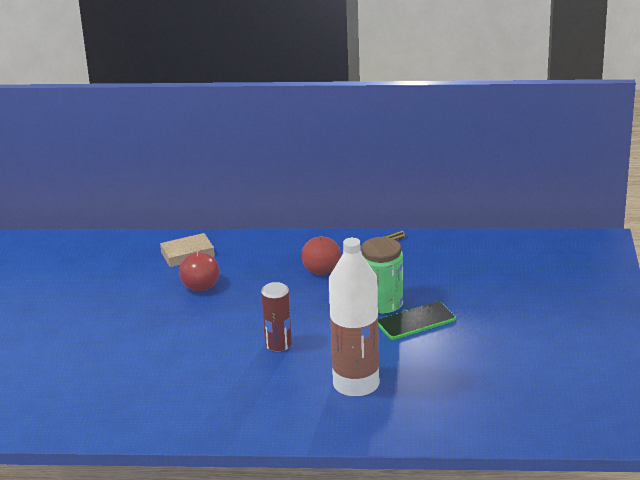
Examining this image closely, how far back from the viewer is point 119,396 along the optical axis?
270.6 centimetres

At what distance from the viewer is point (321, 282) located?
3.020 meters

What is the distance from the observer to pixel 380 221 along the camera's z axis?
337.5 cm

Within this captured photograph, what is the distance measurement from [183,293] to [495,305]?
0.651 metres

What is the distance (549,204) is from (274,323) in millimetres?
867

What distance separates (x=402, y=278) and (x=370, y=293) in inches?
13.01

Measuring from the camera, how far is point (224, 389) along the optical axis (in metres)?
2.712

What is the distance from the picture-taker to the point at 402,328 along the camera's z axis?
9.343 feet

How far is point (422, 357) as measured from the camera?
2.775 m

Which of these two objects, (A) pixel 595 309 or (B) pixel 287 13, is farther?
(B) pixel 287 13

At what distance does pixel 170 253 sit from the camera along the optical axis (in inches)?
121.92

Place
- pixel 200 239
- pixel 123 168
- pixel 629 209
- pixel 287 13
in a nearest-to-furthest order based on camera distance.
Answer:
pixel 200 239 → pixel 123 168 → pixel 287 13 → pixel 629 209

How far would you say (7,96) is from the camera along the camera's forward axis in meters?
3.267

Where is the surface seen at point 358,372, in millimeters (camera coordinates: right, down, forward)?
(71, 246, 2650)

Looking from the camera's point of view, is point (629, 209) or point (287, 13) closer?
point (287, 13)

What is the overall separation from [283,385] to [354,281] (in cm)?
28.8

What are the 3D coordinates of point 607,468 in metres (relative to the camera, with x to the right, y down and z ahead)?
(0.504, 0.400, 2.506)
